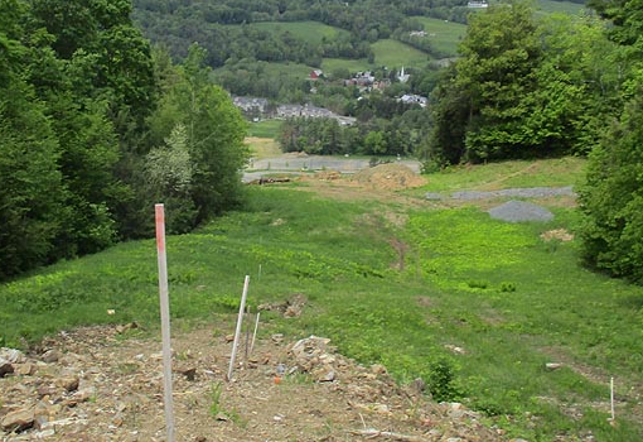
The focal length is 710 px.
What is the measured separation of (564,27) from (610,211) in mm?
39902

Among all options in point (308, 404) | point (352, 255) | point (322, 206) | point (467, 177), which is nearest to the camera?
point (308, 404)

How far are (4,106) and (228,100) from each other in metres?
21.7

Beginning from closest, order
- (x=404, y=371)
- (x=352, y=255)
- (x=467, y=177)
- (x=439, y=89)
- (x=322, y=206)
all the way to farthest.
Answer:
(x=404, y=371) → (x=352, y=255) → (x=322, y=206) → (x=467, y=177) → (x=439, y=89)

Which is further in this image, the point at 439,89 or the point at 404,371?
the point at 439,89

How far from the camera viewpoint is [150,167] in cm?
3459

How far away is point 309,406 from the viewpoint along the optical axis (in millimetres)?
10552

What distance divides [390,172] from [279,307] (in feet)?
124

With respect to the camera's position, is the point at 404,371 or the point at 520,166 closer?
the point at 404,371

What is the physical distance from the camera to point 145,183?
3320 cm

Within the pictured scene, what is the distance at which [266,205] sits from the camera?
141 feet

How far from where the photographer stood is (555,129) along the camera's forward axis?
2161 inches

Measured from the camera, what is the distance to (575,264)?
27778 millimetres

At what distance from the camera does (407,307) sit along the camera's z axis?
19458 millimetres

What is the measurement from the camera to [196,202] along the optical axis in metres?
39.8

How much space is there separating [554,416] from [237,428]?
622 cm

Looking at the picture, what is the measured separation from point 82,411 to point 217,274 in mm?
13260

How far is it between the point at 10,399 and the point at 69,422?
1.44m

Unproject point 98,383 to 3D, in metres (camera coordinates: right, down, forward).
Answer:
(-3.62, 2.64, 11.20)

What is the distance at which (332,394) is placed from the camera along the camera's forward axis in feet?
37.2

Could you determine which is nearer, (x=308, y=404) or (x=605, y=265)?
(x=308, y=404)

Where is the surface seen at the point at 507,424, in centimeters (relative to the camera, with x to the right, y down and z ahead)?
(300, 331, 1190)

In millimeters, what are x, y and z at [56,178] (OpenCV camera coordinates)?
(-9348, -1488, 24084)
